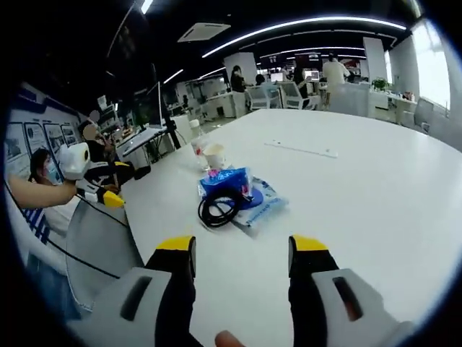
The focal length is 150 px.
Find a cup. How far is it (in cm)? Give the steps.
Position in the image: (214, 152)
Edge pixels: (205, 158), (223, 155)
Size in pixels = sqrt((223 - 205)^2 + (158 - 155)^2) = 18 px
Actual size: about 5.4 cm
Depth = focal length * actual size / size in pixels = 150 * 5.4 / 18 = 45.0 cm
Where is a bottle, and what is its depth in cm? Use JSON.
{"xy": [199, 141], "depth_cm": 47.2}
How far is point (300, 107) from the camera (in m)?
2.384
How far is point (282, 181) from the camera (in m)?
0.393
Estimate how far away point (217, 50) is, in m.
3.957
